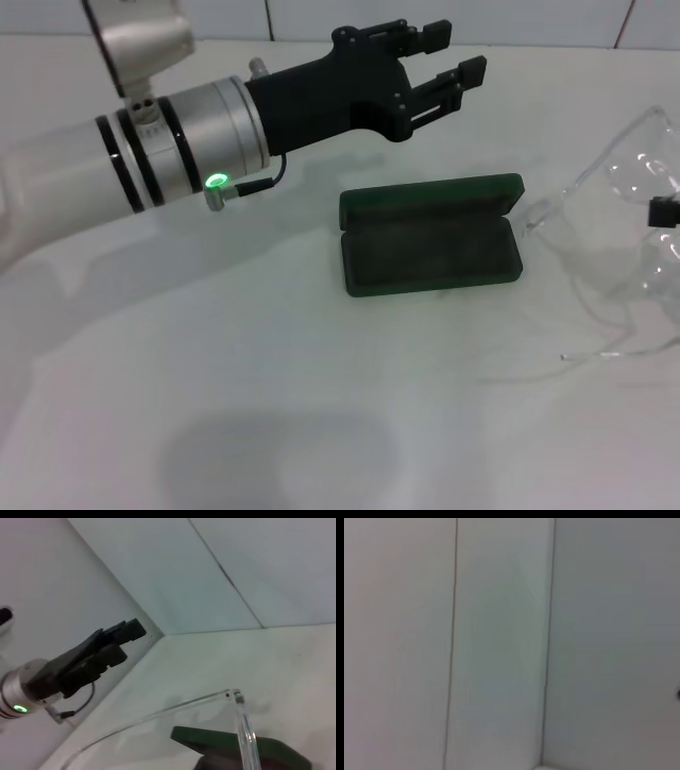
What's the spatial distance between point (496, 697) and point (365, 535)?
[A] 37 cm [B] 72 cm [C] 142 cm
[A] 37 cm

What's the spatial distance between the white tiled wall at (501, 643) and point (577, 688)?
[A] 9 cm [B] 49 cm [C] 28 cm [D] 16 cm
[C] 28 cm

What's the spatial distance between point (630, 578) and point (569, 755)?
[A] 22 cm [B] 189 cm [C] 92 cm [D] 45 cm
[D] 45 cm

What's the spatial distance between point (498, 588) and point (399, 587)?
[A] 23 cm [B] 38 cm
[A] 23 cm

